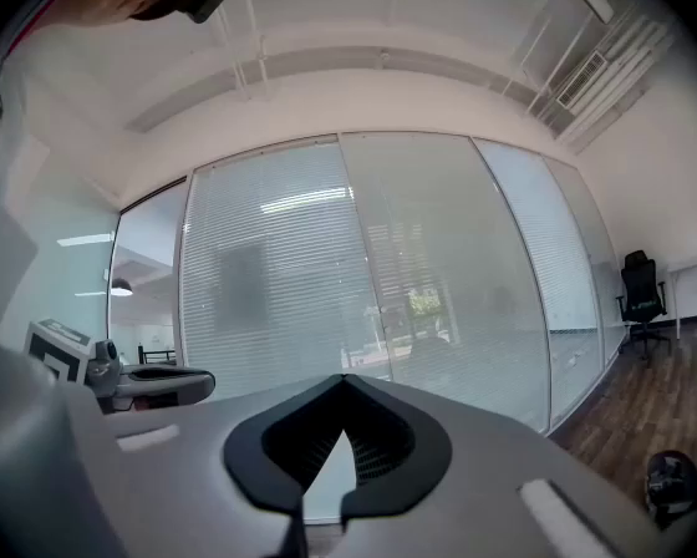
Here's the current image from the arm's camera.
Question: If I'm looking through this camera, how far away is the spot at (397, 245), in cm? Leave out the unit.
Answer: 87

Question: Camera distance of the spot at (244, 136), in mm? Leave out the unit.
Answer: 1052

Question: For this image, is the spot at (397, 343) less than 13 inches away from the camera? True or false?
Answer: false

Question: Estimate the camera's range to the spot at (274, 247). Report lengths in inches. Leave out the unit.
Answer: 34

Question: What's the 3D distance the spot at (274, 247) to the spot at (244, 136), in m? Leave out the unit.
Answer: 0.95

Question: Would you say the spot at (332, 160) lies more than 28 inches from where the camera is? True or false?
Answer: true

